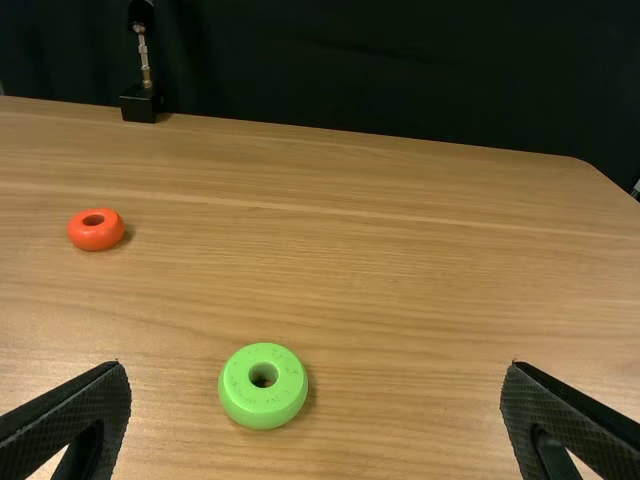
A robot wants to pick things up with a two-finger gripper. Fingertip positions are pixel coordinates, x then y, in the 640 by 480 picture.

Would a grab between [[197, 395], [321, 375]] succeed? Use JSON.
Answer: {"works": true}

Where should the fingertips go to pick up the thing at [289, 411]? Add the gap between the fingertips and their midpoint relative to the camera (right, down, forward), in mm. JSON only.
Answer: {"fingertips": [[201, 391], [323, 393]], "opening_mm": 74, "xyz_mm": [-31, 92, 237]}

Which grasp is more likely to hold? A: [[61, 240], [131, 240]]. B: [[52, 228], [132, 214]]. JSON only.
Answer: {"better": "A", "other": "slips"}

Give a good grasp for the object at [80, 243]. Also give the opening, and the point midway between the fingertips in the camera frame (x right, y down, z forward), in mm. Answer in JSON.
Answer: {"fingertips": [[55, 245], [137, 227]], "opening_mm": 66, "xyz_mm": [-187, -5, 336]}

